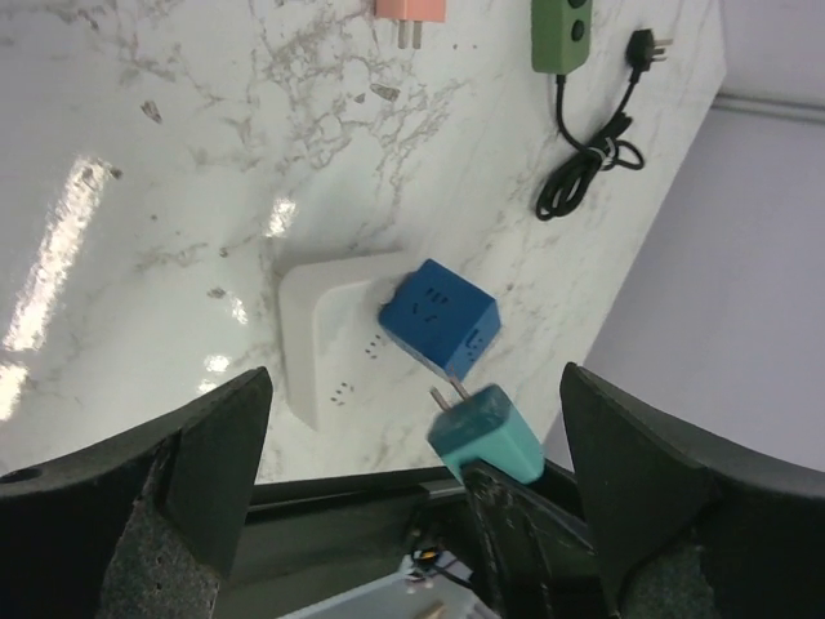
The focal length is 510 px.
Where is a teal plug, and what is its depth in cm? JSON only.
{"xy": [485, 428], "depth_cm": 23.6}
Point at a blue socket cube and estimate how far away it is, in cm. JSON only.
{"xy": [440, 316], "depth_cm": 33.8}
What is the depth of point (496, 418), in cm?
23.6
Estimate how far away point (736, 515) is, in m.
0.065
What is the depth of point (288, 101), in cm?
28.3
